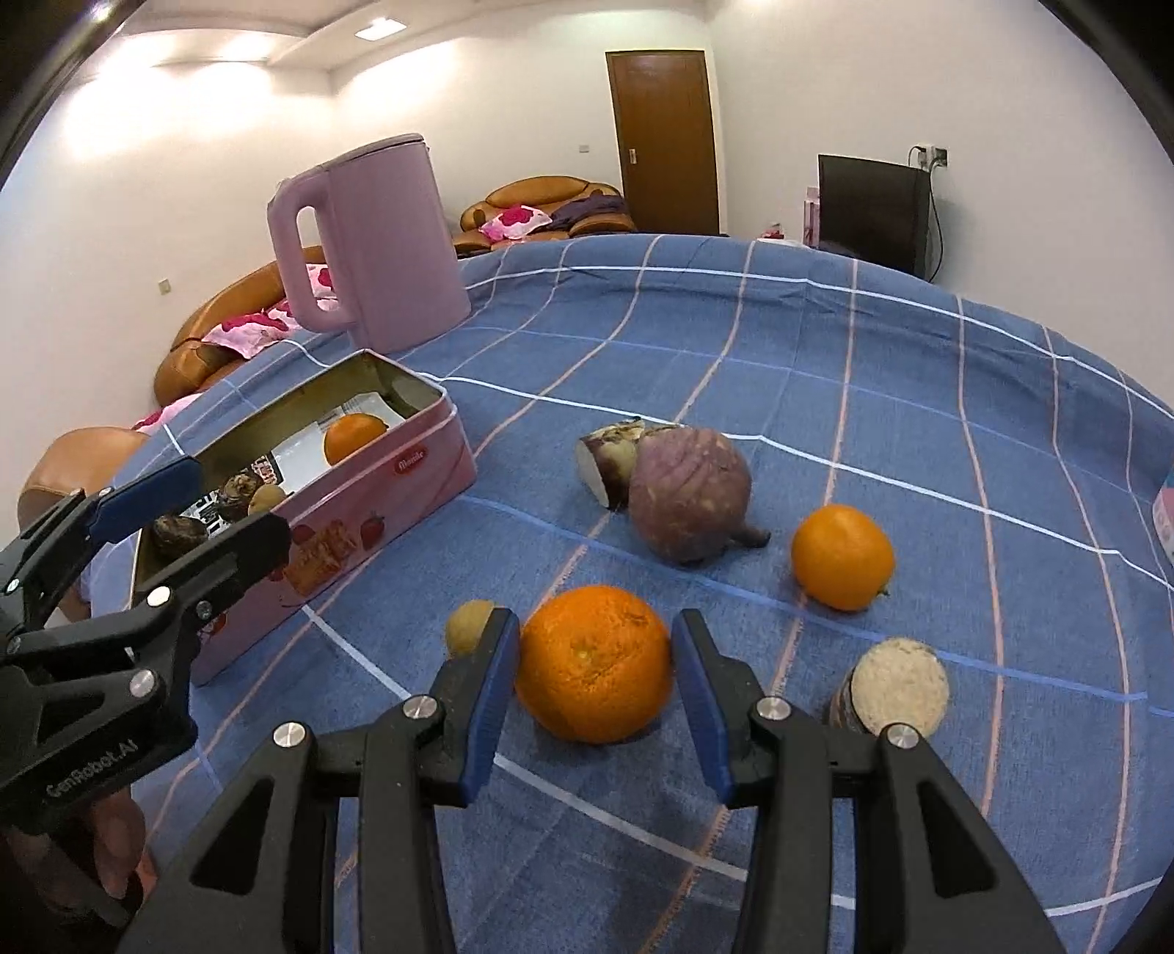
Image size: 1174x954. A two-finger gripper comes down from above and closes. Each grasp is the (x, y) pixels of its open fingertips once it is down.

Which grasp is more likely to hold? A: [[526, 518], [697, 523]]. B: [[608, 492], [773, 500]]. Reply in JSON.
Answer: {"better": "B", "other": "finger_hits_object"}

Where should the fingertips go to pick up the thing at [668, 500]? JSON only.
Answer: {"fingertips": [[605, 514], [774, 522]]}

